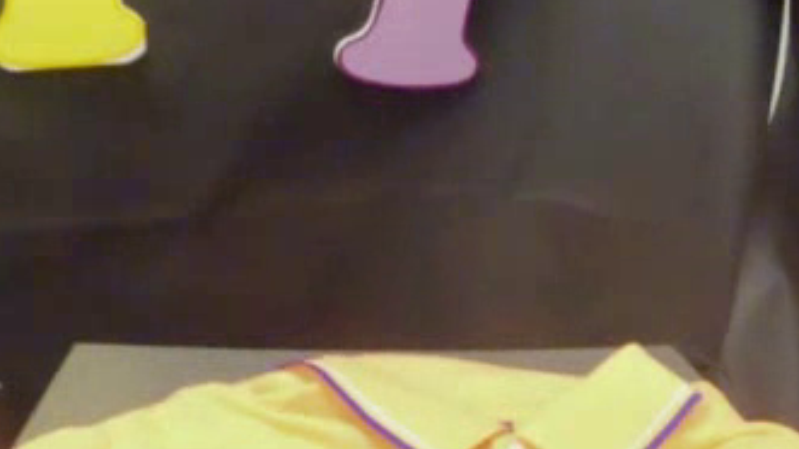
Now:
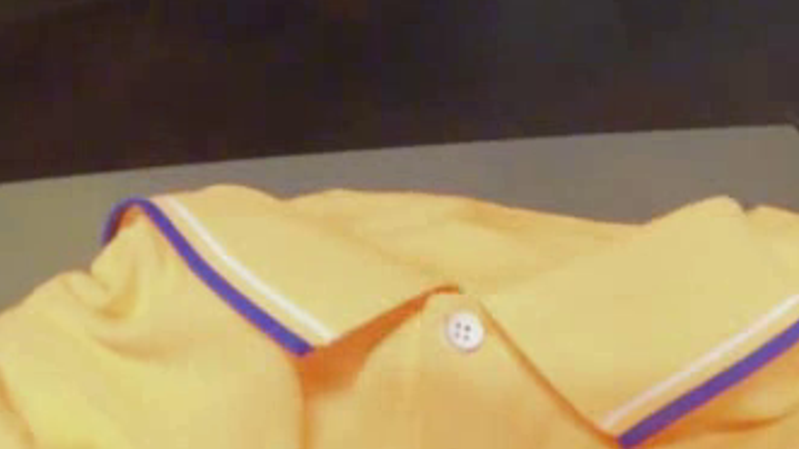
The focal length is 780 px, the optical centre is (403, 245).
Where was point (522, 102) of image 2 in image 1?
[477, 340]
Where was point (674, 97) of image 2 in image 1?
[604, 336]
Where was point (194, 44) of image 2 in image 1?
[211, 268]
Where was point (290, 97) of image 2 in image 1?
[284, 322]
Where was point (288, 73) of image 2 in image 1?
[285, 301]
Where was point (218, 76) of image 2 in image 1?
[227, 297]
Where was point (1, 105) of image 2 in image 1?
[39, 293]
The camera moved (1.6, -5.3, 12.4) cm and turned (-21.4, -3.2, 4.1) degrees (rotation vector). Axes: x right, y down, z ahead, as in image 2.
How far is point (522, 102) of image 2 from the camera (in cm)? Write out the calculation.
Match in image 1: (477, 340)
Lens distortion: too large to triangulate
Depth by eye ≈ 72.3 cm
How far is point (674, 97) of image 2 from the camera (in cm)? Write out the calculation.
Match in image 1: (604, 336)
Lens distortion: too large to triangulate
Depth by eye ≈ 63.4 cm
